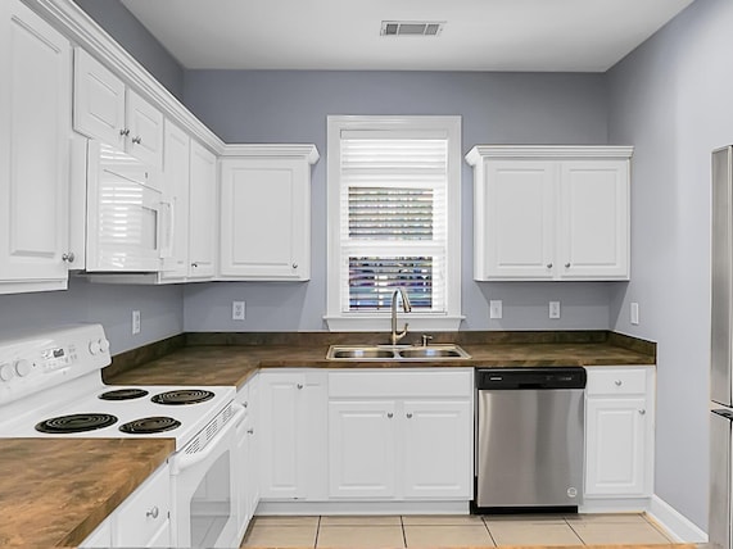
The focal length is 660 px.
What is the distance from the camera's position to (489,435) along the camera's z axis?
3.51 m

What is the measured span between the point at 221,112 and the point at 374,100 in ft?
3.19

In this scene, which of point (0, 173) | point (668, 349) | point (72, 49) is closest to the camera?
point (0, 173)

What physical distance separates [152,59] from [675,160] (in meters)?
2.81

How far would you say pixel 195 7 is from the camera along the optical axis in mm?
3221

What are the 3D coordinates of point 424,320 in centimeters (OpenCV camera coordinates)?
(37, 29, 418)

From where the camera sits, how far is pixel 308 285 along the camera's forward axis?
165 inches

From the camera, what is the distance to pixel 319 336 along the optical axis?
4197mm

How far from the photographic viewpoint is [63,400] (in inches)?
95.9

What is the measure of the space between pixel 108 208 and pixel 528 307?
9.26ft

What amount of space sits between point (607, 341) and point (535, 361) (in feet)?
2.98

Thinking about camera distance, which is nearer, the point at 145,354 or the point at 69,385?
the point at 69,385

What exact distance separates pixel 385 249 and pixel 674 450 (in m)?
2.01

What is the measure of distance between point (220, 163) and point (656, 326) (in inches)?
103

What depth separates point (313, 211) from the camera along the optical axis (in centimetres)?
419

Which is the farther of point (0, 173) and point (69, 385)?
point (69, 385)

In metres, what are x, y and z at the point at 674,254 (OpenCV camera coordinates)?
(1.56, -0.10, 3.34)

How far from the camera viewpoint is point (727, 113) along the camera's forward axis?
9.41 ft

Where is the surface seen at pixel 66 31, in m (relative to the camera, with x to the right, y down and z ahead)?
(-0.90, -0.73, 1.98)

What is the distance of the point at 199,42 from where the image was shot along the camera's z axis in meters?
3.72

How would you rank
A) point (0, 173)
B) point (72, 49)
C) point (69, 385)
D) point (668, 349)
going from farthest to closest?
point (668, 349), point (69, 385), point (72, 49), point (0, 173)

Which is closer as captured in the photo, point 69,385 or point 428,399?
point 69,385

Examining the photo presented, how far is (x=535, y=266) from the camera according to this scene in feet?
12.7
